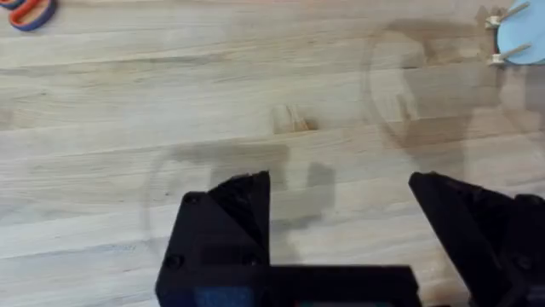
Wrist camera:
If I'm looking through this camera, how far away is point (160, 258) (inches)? 18.6in
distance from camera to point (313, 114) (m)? 0.512m
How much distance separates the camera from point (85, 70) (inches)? 18.5in
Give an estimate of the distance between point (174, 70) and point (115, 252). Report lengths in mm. 292mm
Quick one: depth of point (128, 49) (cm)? 48.0cm
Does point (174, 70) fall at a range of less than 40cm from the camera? No
